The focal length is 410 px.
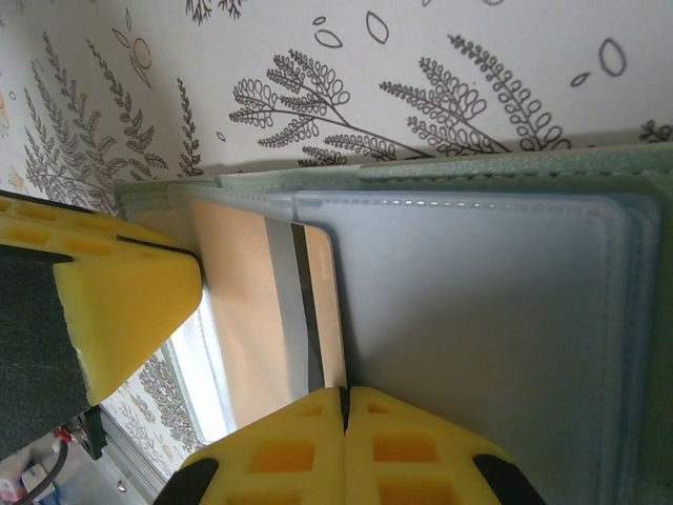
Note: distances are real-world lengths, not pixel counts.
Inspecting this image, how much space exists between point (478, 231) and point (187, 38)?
0.080 m

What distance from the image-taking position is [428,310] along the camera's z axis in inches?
2.98

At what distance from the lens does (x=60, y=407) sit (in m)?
0.090

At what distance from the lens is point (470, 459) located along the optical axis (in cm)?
6.1

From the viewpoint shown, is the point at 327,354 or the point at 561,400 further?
the point at 327,354

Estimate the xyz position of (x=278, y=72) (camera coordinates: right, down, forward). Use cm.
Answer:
(-1.2, -3.6, 8.2)

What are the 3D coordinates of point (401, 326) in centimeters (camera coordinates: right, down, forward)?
(1.2, 1.5, 8.1)

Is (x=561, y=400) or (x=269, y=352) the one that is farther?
(x=269, y=352)

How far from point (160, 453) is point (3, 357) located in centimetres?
18.6

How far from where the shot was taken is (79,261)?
0.086 m

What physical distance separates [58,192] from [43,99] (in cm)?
4.2

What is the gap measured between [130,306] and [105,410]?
9.24 inches

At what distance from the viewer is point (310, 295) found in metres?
0.092

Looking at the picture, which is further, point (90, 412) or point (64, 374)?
point (90, 412)

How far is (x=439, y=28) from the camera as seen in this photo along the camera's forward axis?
61 millimetres

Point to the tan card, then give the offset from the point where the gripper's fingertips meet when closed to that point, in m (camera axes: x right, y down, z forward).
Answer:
(237, 305), offset (-0.030, -0.021, 0.023)

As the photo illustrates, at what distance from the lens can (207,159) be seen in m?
0.107

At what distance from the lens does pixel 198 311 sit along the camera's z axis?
5.31 inches
